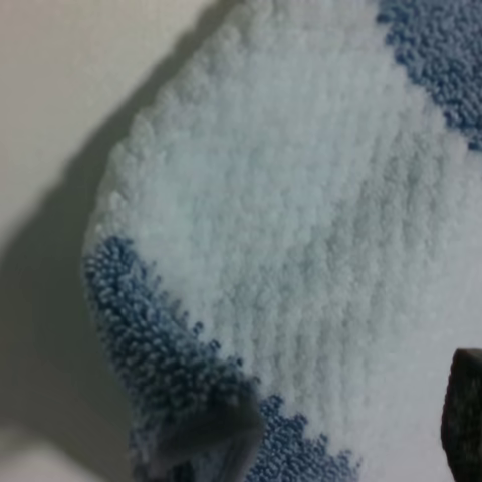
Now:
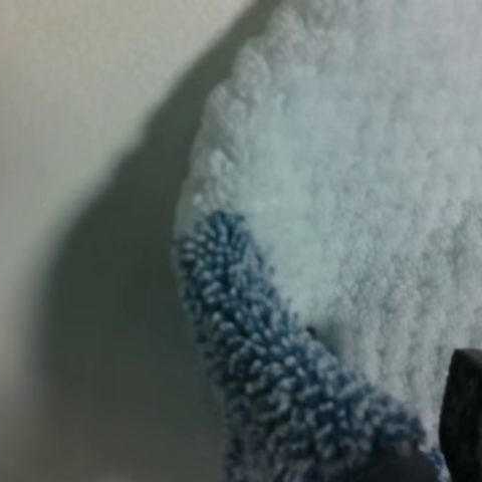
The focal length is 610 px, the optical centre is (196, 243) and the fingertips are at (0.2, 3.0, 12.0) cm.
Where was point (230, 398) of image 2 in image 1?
[118, 370]
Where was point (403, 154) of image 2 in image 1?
[261, 192]
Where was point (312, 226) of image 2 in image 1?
[195, 245]
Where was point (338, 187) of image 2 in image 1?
[213, 216]
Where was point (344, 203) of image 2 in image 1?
[219, 228]
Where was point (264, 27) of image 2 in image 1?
[152, 100]
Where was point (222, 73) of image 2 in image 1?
[123, 132]
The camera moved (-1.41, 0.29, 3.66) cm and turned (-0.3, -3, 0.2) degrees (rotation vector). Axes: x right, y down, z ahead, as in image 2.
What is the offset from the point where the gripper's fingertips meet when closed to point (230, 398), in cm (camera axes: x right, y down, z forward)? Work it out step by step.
In image 1: (118, 370)
Lens distortion: small
Without the rotation = (118, 370) rotated by (0.3, 3, -0.2) degrees = (151, 366)
Shift in x = 151 − 230 = -79 px
Pixels from centre = 151 − 196 = -45 px
Depth = (focal length × move right − pixels from centre × move ahead) / shift = (610 × (-1.41) − (-45) × 3.66) / (-79) = (-860.1 − (-164.7)) / (-79) = -695.4 / (-79) = 8.8 cm
Right of the camera = (x − centre x) × depth / focal length = (230 − 196) × 8.8 / 610 = 0.5 cm
Down from the camera = (y − centre y) × depth / focal length = (398 − 243) × 8.8 / 610 = 2.2 cm
From the fingertips = (right, down, depth) − fingertips = (0.5, 2.2, 8.8) − (0.2, 3.0, 12.0) = (0.3, -0.8, -3.2) cm
Would closing now pinch that exact spot? no
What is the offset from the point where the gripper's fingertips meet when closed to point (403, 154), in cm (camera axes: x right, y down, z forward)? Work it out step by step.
In image 1: (261, 192)
Lens distortion: small
Without the rotation = (261, 192) rotated by (0.3, 3, -0.2) degrees = (293, 188)
Shift in x = 293 − 403 = -110 px
Pixels from centre = 293 − 196 = 97 px
Depth = (focal length × move right − pixels from centre × move ahead) / shift = (610 × (-1.41) − 97 × 3.66) / (-110) = (-860.1 − 355.02) / (-110) = -1215.12 / (-110) = 11.0 cm
Right of the camera = (x − centre x) × depth / focal length = (403 − 196) × 11.0 / 610 = 3.7 cm
Down from the camera = (y − centre y) × depth / focal length = (154 − 243) × 11.0 / 610 = -1.6 cm
From the fingertips = (right, down, depth) − fingertips = (3.7, -1.6, 11.0) − (0.2, 3.0, 12.0) = (3.5, -4.6, -1.0) cm
Would closing now pinch that exact spot? no
